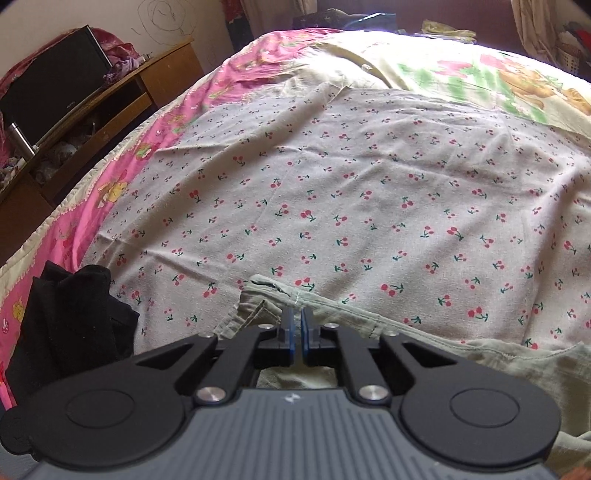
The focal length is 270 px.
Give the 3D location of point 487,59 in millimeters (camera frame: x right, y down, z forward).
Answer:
(526, -506, 461)

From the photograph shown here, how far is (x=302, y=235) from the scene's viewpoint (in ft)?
0.913

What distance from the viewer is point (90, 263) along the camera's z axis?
343 millimetres

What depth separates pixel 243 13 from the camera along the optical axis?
153.7 centimetres

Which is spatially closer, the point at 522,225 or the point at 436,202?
the point at 522,225

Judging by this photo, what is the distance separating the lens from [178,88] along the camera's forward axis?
42.68 inches

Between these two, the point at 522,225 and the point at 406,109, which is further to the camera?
the point at 406,109

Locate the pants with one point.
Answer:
[332, 318]

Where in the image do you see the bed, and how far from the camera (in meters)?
(111,192), 0.436 meters

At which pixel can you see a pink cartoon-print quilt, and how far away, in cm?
(122, 155), 57.5 cm

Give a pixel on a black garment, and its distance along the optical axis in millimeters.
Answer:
(70, 314), 217 millimeters

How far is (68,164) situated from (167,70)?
628mm

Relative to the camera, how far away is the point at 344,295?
0.754 feet

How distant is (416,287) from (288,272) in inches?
4.52

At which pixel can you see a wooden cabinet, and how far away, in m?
(122, 96), 0.922 m

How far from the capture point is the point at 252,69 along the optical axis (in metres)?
0.689

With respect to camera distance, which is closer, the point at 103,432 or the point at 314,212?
the point at 103,432

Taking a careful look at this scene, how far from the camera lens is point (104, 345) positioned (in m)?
0.212

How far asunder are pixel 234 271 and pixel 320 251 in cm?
8.4

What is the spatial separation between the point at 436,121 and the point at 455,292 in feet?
0.863

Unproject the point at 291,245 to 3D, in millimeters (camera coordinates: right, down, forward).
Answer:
(0, -2, 271)

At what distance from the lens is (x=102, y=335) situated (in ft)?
0.702
